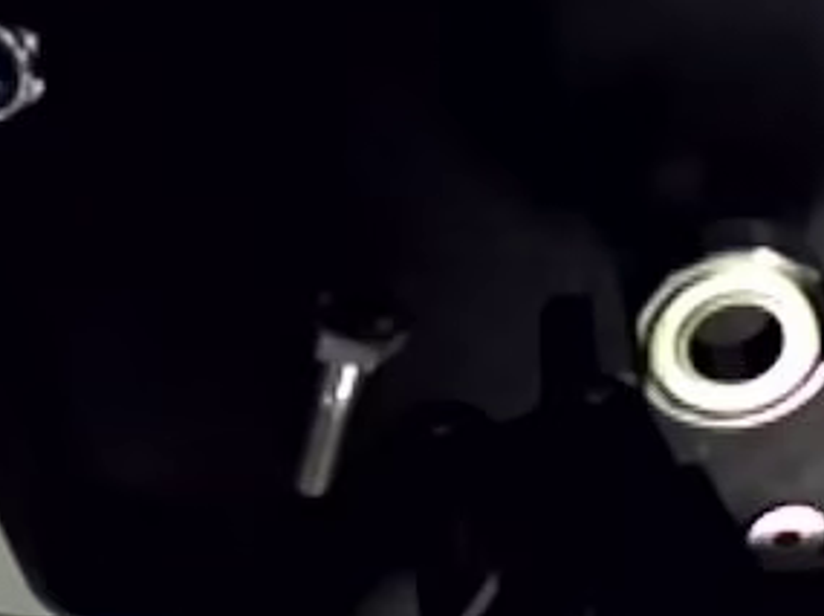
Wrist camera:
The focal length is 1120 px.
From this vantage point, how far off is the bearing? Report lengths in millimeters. 176
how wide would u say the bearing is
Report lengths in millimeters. 29
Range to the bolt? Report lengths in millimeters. 198
